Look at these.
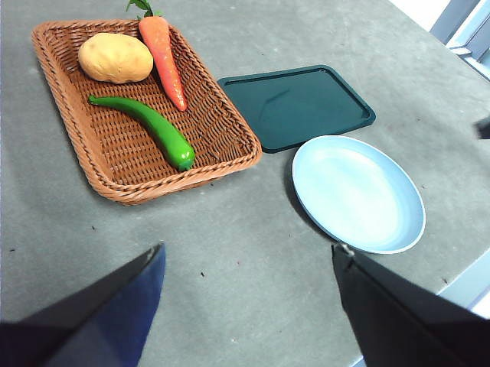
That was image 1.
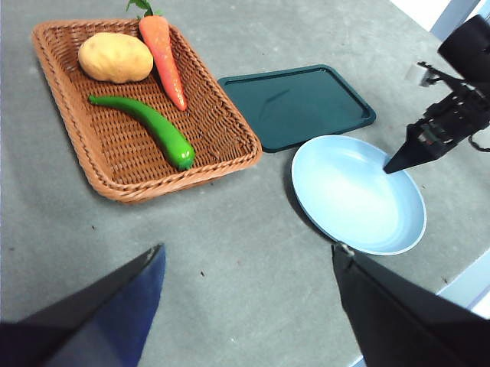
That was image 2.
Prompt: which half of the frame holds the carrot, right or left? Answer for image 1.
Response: left

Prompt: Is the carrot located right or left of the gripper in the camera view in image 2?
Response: left

